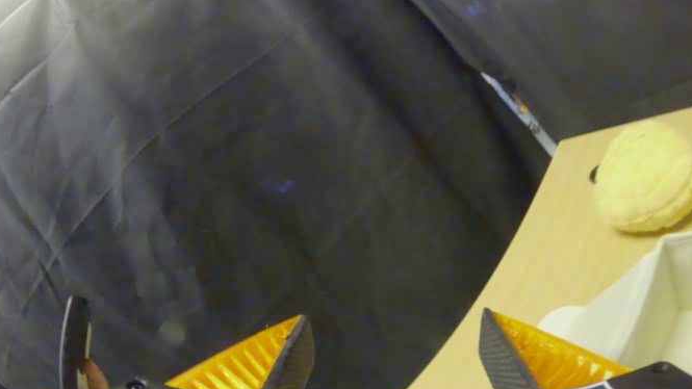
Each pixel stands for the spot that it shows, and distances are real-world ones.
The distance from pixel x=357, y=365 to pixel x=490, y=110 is 29.6 inches.
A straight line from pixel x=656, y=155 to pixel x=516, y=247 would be 13.6 inches long.
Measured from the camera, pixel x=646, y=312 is 6.0 inches away.
